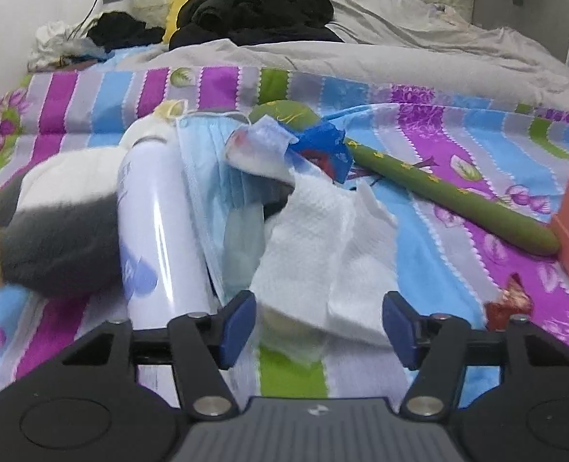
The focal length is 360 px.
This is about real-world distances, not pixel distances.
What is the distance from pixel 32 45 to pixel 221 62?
149.7 cm

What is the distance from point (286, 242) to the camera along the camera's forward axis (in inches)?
9.77

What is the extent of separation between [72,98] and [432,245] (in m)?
0.66

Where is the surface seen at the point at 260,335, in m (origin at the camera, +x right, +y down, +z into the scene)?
(-0.019, 0.079, 0.265)

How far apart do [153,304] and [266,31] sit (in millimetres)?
846

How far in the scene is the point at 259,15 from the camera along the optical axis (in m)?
0.84

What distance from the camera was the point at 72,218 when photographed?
24.8 centimetres

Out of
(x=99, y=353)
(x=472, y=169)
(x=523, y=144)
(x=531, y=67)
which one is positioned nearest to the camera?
(x=99, y=353)

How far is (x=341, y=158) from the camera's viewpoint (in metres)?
0.38

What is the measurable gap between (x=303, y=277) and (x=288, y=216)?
0.144ft

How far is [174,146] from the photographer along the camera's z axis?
29.9cm

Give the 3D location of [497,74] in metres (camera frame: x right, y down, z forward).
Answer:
(0.421, -0.313, 0.580)

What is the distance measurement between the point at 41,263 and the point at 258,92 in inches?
17.65

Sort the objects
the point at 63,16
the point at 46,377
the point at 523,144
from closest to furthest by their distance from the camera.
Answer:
the point at 46,377, the point at 523,144, the point at 63,16

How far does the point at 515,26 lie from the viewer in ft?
5.39

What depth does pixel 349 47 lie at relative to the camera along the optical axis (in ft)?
2.13

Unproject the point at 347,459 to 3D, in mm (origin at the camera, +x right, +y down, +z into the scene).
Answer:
(9, 35, 46)

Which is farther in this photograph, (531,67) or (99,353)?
(531,67)

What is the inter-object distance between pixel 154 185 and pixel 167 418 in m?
0.23

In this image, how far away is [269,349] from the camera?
0.26 meters

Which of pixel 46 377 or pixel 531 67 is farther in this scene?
pixel 531 67

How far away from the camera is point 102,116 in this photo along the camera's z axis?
0.57m

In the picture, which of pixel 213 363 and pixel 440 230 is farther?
pixel 440 230
